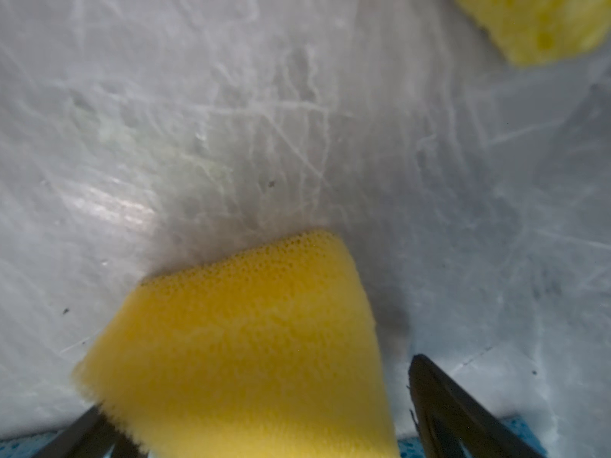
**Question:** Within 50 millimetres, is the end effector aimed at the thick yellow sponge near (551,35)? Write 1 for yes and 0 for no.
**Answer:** 0

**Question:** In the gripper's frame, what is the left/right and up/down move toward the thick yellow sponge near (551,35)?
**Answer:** right: 58 millimetres / up: 97 millimetres

